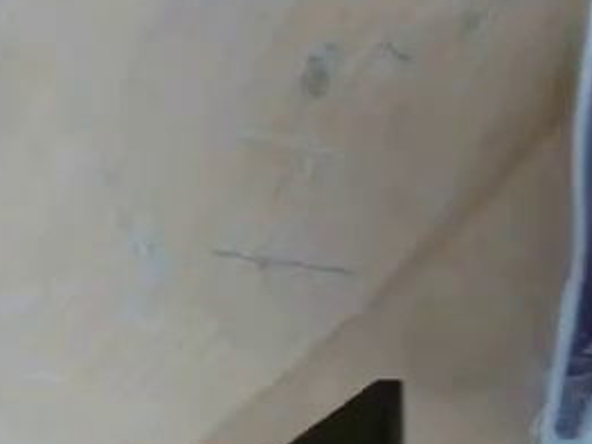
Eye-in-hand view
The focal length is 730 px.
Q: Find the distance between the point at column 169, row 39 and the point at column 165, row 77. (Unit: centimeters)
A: roughly 0.5 cm
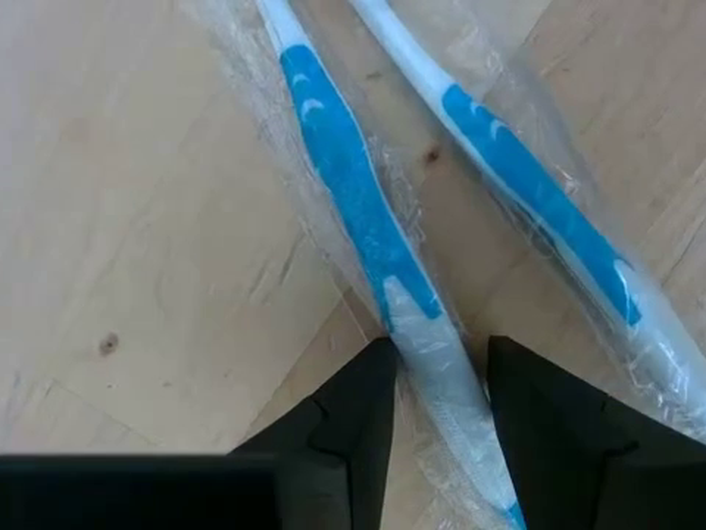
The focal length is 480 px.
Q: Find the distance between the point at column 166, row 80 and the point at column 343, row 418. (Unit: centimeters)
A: roughly 7.3 cm
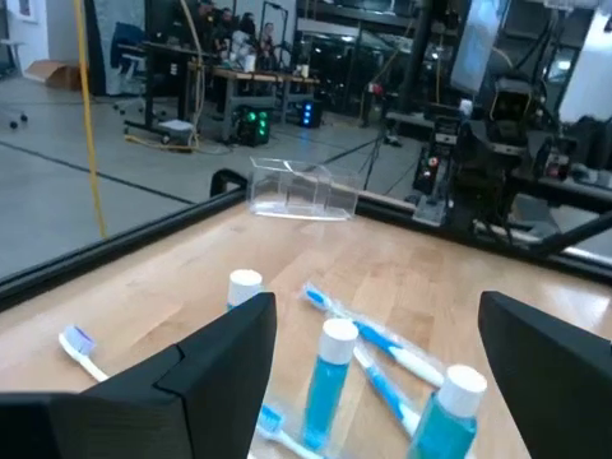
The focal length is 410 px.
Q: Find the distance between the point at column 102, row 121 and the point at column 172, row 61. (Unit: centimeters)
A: roughly 110.1 cm
